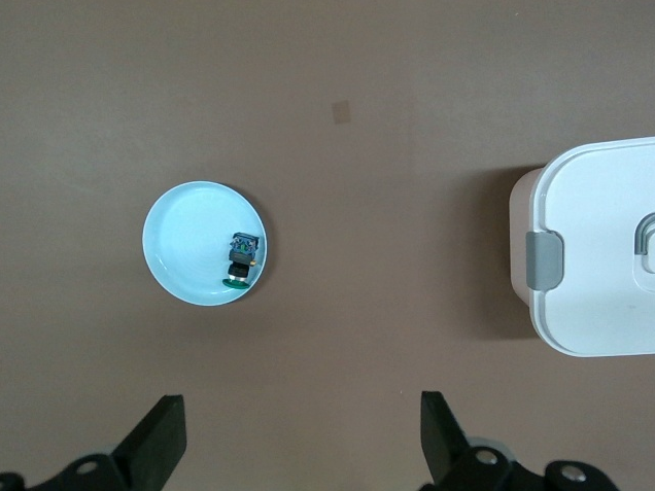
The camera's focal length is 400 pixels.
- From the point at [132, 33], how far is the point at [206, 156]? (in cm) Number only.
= 19.7
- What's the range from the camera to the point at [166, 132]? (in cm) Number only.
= 57.8
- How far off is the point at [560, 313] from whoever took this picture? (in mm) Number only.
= 426
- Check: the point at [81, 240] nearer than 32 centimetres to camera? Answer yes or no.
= No
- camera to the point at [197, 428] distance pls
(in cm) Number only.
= 64.9
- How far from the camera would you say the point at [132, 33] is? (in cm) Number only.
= 56.0
